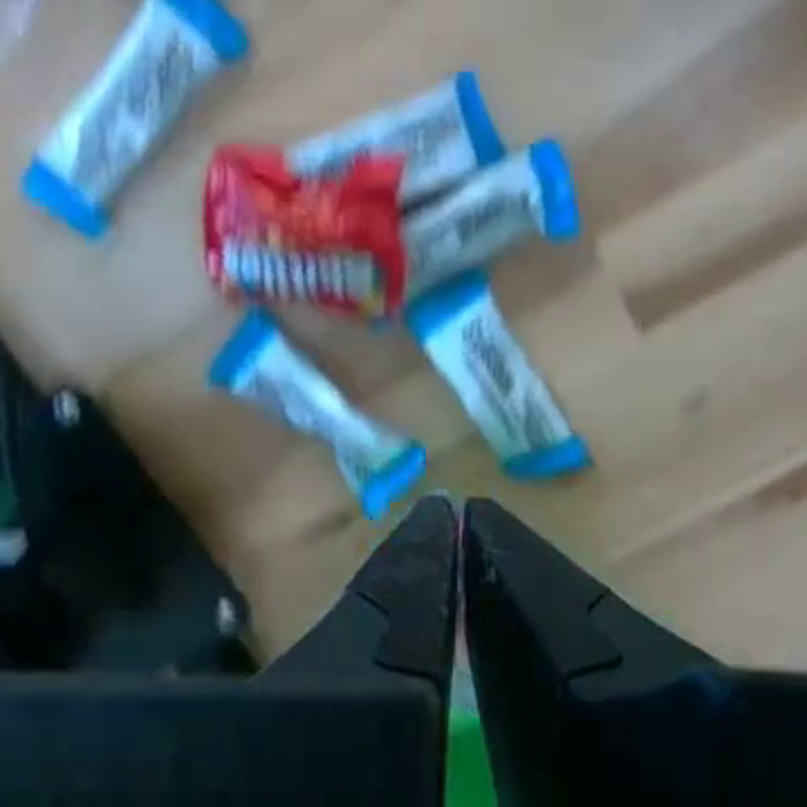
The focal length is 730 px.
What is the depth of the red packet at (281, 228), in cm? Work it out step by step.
Real size ≈ 7.3 cm
Edges: (204, 222), (403, 238)
Apparent size = sqrt((403 - 204)^2 + (238 - 222)^2) = 200 px
Depth = focal length * real size / apparent size = 730 * 7.3 / 200 = 26.6 cm
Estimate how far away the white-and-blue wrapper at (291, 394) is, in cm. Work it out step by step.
Real size ≈ 9.3 cm
Edges: (228, 340), (405, 491)
Apparent size = sqrt((405 - 228)^2 + (491 - 340)^2) = 233 px
Depth = focal length * real size / apparent size = 730 * 9.3 / 233 = 29.1 cm
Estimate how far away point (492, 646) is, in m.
0.08
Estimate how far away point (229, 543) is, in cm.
32.2
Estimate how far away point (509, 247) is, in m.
0.28
